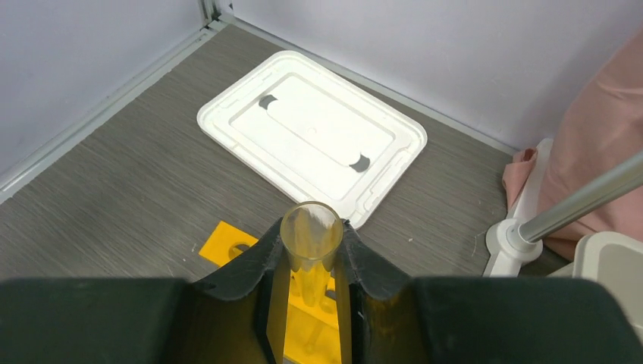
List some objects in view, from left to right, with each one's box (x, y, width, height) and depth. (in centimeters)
1. white plastic lid: [197, 51, 230, 177]; 49.3 cm
2. pink fabric: [503, 31, 140, 229]; 30.4 cm
3. pink fabric: [503, 149, 35, 59]; 43.7 cm
4. metal pole: [518, 151, 125, 91]; 26.0 cm
5. white plastic lid: [572, 232, 71, 109]; 27.3 cm

